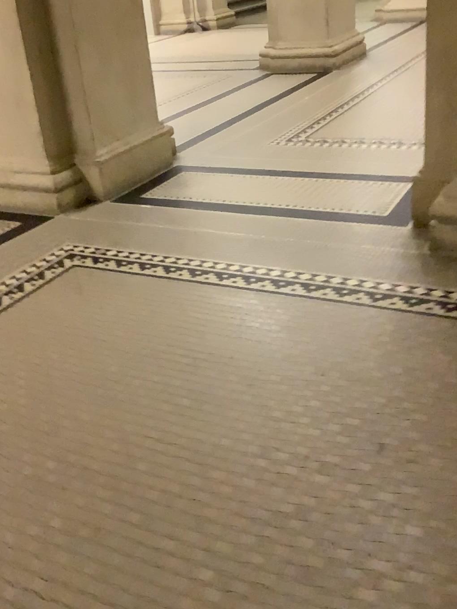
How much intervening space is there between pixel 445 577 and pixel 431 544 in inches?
3.6

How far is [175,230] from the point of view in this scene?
10.9 ft

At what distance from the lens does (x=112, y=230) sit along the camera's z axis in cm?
342

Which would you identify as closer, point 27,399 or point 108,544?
point 108,544

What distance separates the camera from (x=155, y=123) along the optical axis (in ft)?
13.8

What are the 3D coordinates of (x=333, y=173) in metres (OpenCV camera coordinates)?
(0.58, -0.72, 3.89)

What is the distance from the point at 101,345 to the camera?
2438mm

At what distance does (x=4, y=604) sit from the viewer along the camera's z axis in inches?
59.0

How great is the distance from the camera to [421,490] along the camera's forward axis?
1672 mm

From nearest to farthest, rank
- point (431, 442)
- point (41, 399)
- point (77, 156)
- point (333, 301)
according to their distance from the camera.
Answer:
point (431, 442), point (41, 399), point (333, 301), point (77, 156)

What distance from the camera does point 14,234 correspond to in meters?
3.53

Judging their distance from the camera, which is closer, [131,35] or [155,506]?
[155,506]

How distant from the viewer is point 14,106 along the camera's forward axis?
3.71m

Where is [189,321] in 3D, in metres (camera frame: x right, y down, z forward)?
(-0.14, 0.06, 2.52)

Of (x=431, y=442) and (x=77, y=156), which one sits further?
(x=77, y=156)

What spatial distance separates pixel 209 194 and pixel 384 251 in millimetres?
1220

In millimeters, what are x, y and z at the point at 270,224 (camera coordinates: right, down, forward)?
(190, -369, 3274)

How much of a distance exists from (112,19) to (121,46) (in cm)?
16

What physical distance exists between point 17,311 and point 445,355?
1.58m

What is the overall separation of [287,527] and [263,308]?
41.1 inches

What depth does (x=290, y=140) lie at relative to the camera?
457 cm

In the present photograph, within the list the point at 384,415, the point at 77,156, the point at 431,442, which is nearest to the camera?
the point at 431,442

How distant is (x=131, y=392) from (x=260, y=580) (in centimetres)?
81
